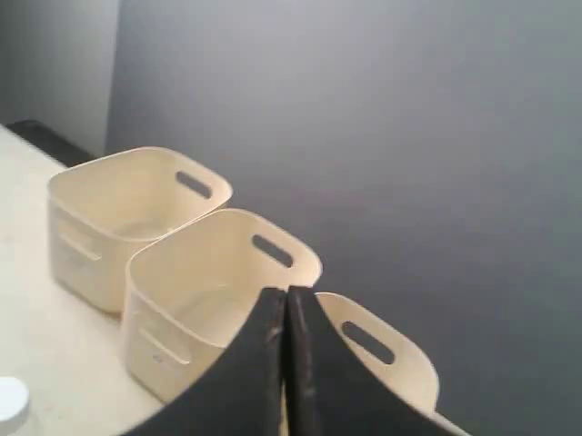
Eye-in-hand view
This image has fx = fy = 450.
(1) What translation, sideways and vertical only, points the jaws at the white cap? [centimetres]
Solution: Left: 20.2 cm, down: 18.7 cm
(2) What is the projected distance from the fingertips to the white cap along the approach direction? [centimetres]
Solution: ~16.4 cm
